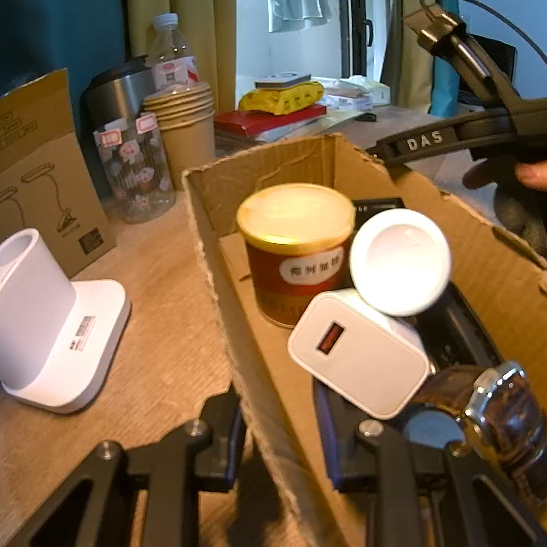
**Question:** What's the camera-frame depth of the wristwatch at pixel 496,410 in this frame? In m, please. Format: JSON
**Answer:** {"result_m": 0.058}

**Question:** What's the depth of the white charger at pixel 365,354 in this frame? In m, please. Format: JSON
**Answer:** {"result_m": 0.093}

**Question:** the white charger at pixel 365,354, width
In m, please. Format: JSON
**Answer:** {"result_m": 0.031}

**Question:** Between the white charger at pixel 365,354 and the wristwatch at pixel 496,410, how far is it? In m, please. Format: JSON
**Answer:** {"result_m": 0.047}

